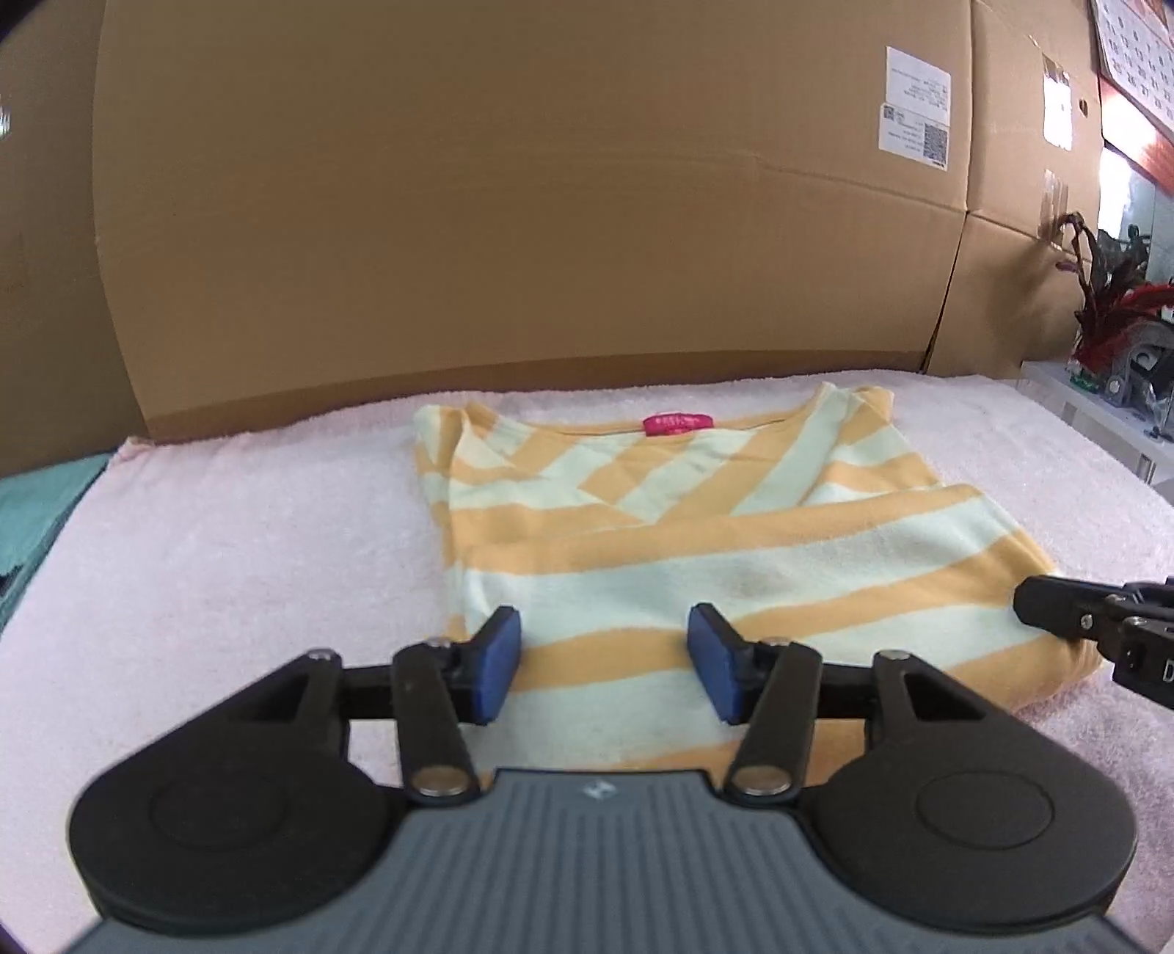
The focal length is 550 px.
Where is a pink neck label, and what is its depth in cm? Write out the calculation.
Location: (658, 425)
Edge pixels: (642, 426), (713, 420)
Size in pixels = √((713 - 642)² + (426 - 420)²) = 71 px
Real size ≈ 4.3 cm
Distance from the camera = focal length · real size / size in pixels = 550 · 4.3 / 71 = 33.3 cm
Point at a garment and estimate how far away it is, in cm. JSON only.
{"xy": [805, 521], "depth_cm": 17.4}
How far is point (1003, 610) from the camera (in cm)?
14.3
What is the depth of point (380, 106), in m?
0.234
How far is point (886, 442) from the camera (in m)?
0.277
